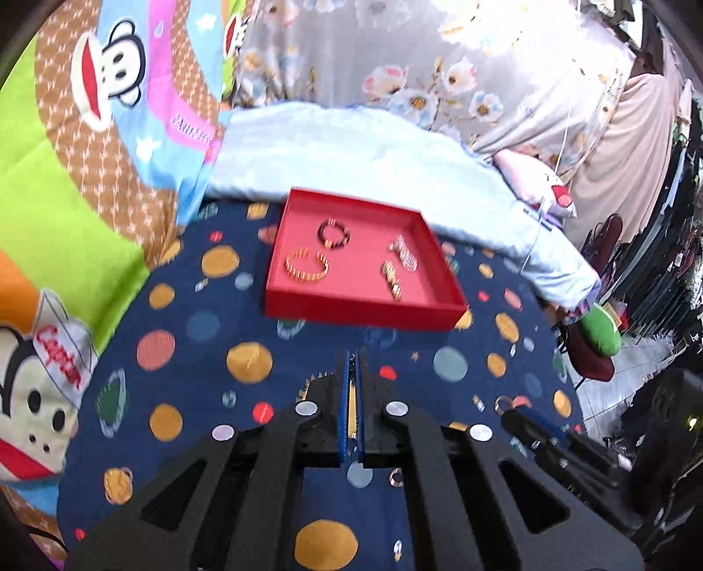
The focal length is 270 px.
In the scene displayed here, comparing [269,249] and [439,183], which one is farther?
[439,183]

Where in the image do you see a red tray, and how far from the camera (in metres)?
(364, 314), 0.303 metres

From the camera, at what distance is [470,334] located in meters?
0.36

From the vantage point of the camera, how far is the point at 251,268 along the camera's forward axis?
1.129ft

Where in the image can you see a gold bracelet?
(308, 265)

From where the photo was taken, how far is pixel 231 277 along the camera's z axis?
1.065ft

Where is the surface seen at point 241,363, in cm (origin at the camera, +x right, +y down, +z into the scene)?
(-11.1, 7.8, 24.7)

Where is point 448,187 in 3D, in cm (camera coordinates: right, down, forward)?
(27.4, -27.8, 69.8)

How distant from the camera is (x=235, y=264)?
1.120 feet

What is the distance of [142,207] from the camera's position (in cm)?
30.2

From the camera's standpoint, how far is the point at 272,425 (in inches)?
2.68

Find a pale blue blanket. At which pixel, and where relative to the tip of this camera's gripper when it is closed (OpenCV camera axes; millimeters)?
(351,149), offset (0, -412, 558)

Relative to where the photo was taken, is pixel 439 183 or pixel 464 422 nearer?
pixel 464 422

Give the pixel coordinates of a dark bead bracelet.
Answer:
[334, 233]

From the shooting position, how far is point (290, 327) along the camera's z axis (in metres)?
0.29

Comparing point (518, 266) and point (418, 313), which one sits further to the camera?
point (518, 266)

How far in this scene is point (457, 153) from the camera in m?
1.05

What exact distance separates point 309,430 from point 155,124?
58.1 centimetres

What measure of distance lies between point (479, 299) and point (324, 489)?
0.37 m

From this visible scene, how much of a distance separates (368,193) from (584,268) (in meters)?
0.77

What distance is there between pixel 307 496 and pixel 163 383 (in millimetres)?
172
